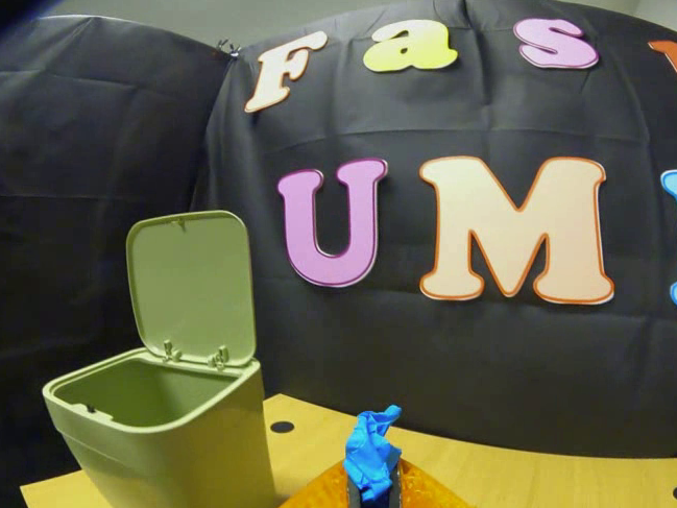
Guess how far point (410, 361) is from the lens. 59.8 centimetres
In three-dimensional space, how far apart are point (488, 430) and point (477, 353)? 18.3 centimetres
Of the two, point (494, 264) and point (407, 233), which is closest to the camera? point (494, 264)
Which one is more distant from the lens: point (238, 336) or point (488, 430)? point (488, 430)
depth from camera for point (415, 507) 7.6 centimetres
